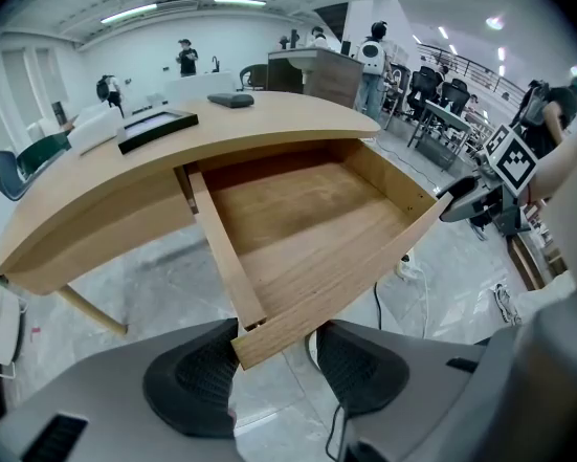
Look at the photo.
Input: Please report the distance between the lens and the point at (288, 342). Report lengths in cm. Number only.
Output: 7.0
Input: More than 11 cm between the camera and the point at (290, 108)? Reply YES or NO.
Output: YES
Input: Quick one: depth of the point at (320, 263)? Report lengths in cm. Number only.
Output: 15.0
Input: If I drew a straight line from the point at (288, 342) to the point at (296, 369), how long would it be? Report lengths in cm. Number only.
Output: 43.5
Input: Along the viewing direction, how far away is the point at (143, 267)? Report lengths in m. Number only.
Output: 0.454
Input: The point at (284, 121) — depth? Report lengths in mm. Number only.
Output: 207
